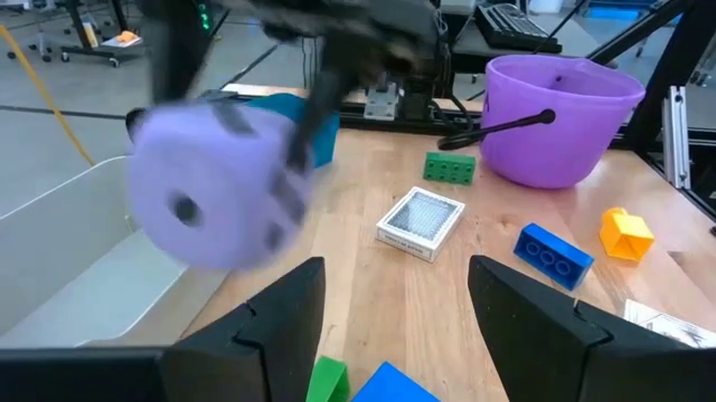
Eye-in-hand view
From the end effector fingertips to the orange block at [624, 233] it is 35.2 centimetres.
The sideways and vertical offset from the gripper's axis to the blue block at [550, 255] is 16.7 centimetres to the right and 10.4 centimetres down.
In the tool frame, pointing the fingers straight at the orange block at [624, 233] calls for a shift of 25.1 centimetres to the right and 9.3 centimetres down.
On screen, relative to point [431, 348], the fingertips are higher.
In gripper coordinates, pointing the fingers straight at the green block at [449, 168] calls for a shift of 10.2 centimetres to the right and 6.0 centimetres down.
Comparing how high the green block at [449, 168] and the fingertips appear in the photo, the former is higher.
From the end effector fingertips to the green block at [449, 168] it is 37.9 centimetres.
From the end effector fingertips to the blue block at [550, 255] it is 28.4 centimetres.
